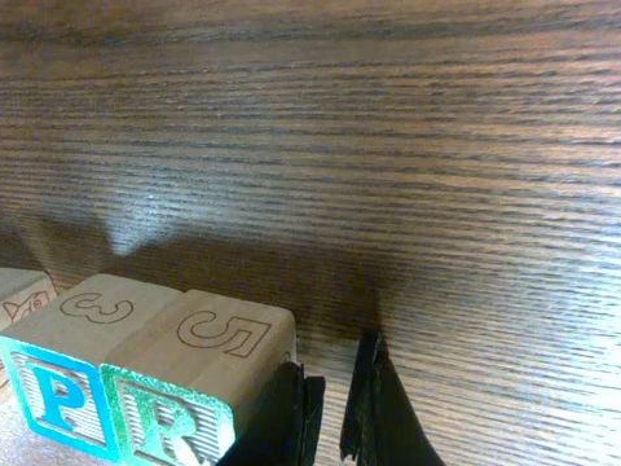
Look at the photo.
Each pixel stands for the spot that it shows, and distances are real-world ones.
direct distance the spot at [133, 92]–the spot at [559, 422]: 114 millimeters
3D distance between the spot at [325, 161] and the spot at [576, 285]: 51 millimeters
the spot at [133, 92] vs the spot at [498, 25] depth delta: 27 millimeters
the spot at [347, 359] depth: 99 millimeters
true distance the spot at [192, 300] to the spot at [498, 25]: 85 millimeters
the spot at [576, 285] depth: 75 millimeters
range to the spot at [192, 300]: 102 millimeters
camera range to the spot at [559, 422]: 86 millimeters
